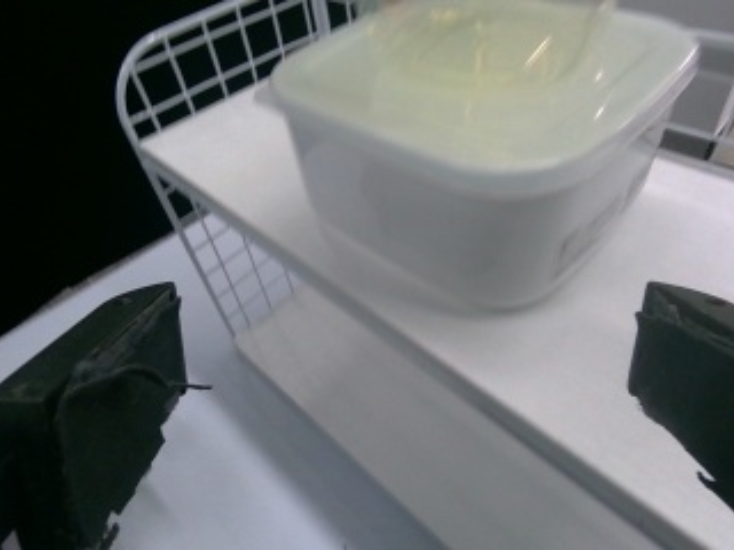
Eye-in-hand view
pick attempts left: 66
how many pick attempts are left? 66 pick attempts
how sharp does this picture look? a bit blurry and soft
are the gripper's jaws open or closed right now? the gripper is open, with its two dark jaws wide apart.
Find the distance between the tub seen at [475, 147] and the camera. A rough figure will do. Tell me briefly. About 14 centimetres from the camera.
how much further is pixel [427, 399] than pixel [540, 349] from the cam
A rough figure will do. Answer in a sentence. It's 20 centimetres deeper.
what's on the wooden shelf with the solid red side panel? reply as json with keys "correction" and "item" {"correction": "the shelf is white with a white wire grid side, not wooden with a red panel", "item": "a plastic container with a lid"}
